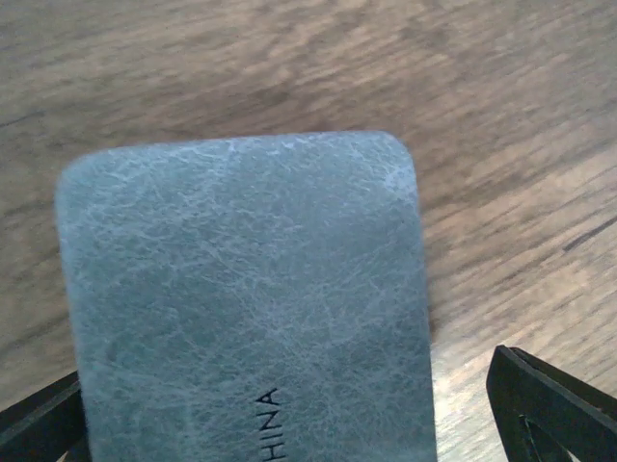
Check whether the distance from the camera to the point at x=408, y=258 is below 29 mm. no
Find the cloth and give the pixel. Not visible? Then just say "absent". absent
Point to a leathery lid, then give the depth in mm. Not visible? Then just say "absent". x=242, y=290, 67 mm
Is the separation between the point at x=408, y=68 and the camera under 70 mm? no
